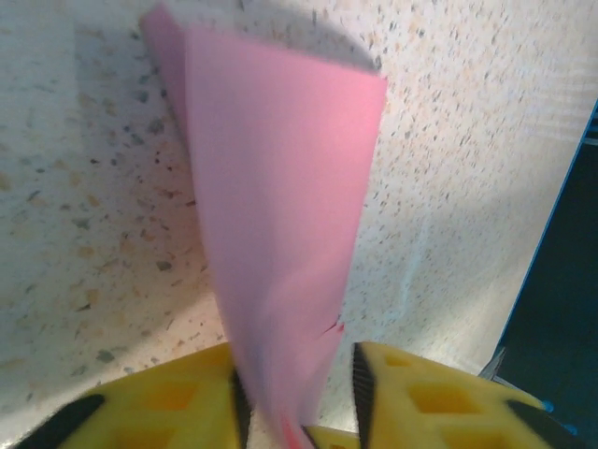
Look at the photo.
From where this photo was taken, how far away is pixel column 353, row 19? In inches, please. 4.4
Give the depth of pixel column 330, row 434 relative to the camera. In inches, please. 5.6
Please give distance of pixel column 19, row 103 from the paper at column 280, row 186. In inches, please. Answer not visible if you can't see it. 2.5
